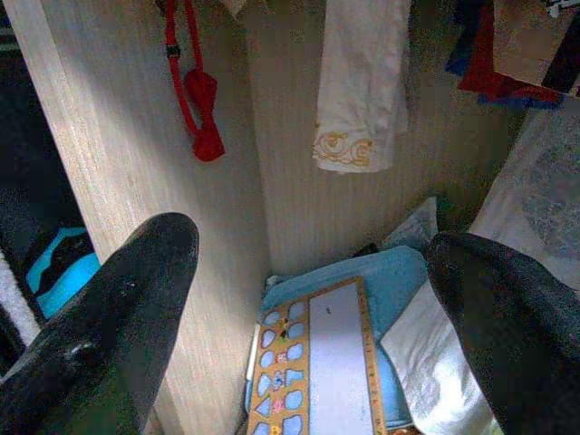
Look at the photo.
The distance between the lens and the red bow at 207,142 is 0.397 m.
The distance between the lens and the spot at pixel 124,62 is 0.275 m.
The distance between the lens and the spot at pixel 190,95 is 0.366 m.
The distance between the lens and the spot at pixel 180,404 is 0.406 m.
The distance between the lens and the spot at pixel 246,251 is 0.584 m.
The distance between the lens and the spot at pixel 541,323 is 0.061 m.
